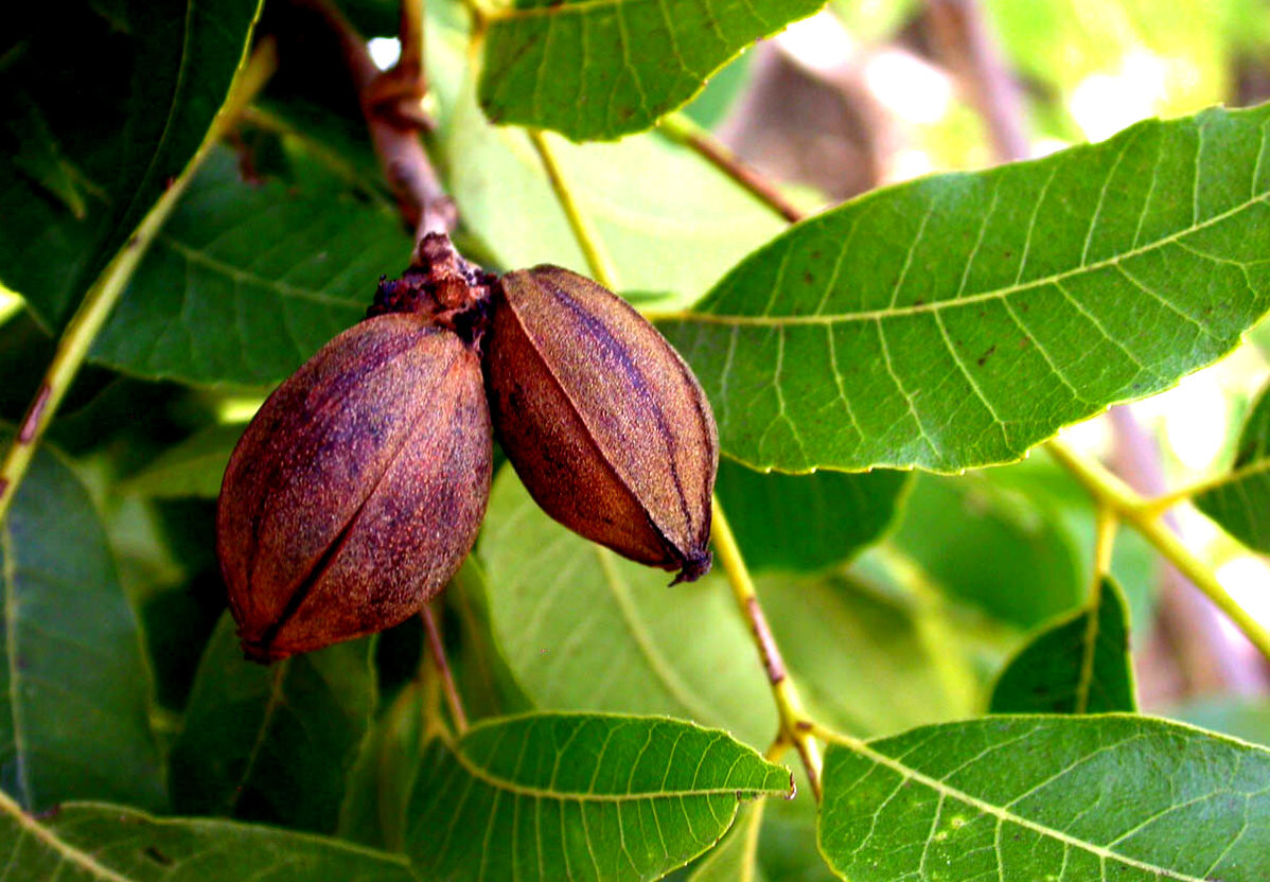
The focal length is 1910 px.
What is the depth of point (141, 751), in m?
0.271
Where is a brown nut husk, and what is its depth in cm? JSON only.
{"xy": [356, 488], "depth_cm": 21.5}
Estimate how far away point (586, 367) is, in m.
0.224
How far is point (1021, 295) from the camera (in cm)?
24.6
